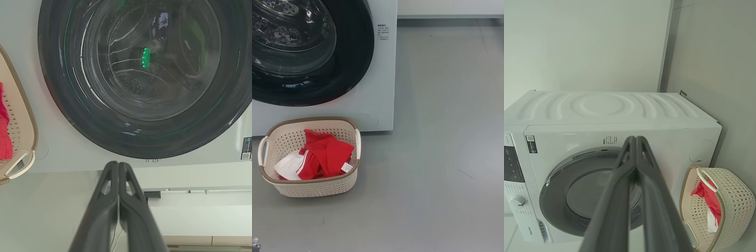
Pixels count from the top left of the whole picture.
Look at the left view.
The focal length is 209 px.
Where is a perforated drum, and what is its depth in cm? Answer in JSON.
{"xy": [142, 87], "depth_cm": 49.0}
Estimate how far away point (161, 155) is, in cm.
49.2
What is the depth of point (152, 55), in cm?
45.9
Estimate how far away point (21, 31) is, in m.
0.43
